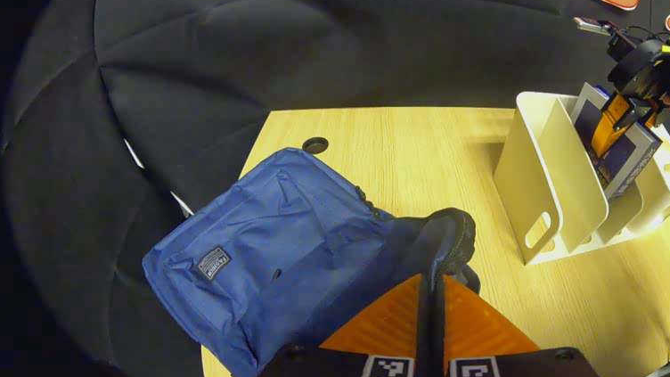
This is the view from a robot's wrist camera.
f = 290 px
Input: Point [600, 206] is how far from the camera, in mm?
Output: Roughly 260 mm
Input: Estimate depth: point [291, 303]. (in mm)
Output: Roughly 310 mm
Input: From this vantage point, how far off is point [299, 61], in mm?
Output: Roughly 546 mm
Input: Find the distance between point [634, 204] and the camera. (in mm)
Output: Roughly 246 mm
Input: How far away does point [219, 317] sit from the point where this was shot, in mm?
Output: Roughly 284 mm
Input: How distant is point [494, 177] from point [291, 303], in mm?
Output: Roughly 438 mm
Input: how far away is point [386, 217] from the camera in this shot
(in mm)
Output: Roughly 385 mm
Input: I'm checking: point [494, 177] further than 600 mm from the camera?
Output: No
